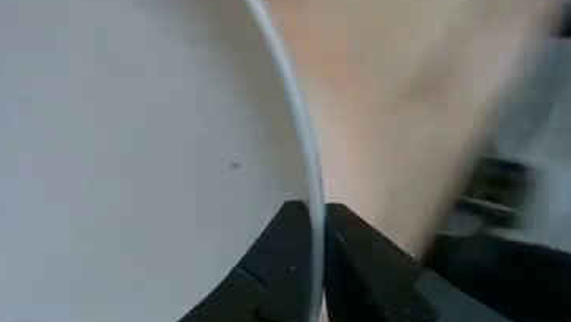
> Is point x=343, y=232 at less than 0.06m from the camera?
no
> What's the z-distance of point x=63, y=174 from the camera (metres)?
0.135m
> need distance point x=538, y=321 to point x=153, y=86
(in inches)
22.2in
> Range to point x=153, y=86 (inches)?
5.0in
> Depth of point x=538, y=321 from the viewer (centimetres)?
56.1cm
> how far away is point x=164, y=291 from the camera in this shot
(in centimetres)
12.8cm
